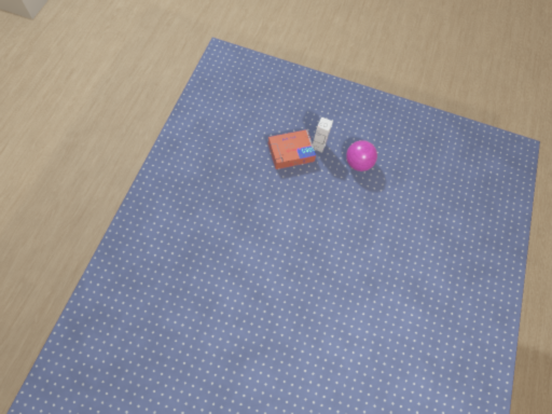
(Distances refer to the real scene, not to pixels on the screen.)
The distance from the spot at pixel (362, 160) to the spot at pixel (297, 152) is 14cm.
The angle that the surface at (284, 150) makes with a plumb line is 90°.
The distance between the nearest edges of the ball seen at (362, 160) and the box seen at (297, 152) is 7cm.
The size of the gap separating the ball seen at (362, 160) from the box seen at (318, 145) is 5cm.
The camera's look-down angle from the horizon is 66°.
